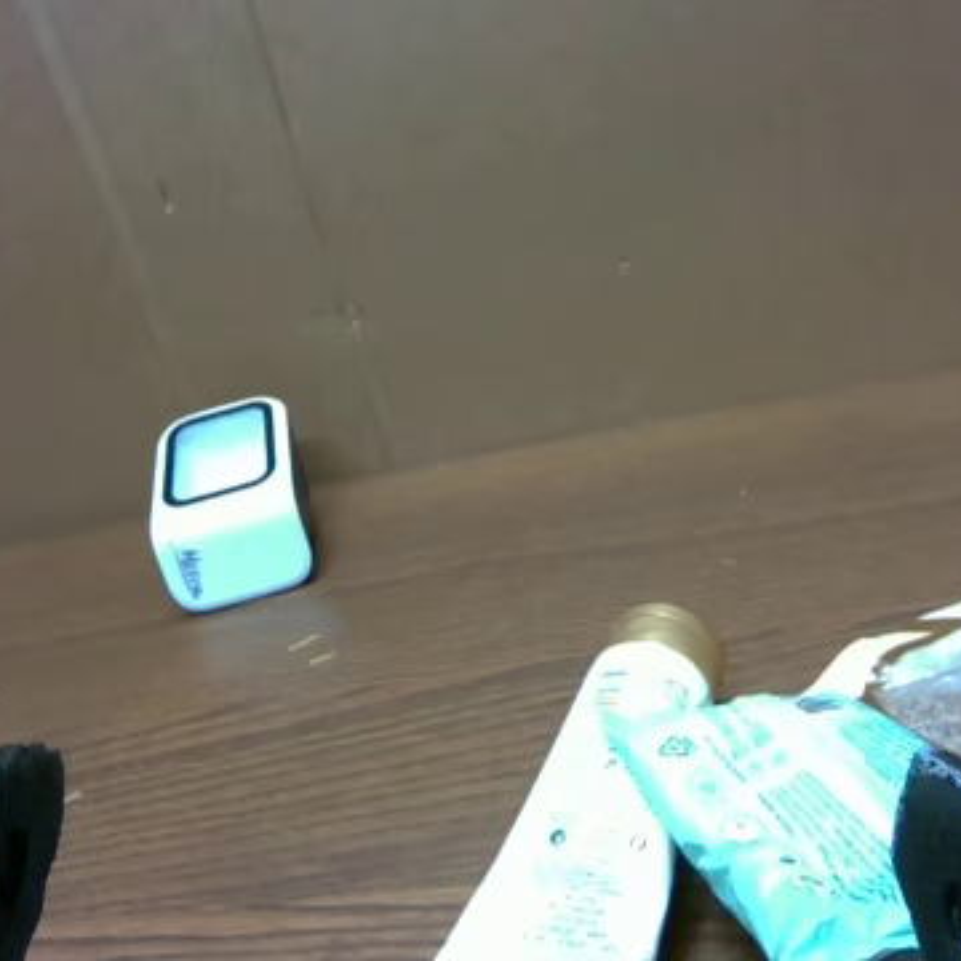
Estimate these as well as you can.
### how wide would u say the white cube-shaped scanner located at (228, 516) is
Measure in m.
Just about 0.094m.

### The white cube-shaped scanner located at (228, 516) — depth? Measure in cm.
About 51.6cm.

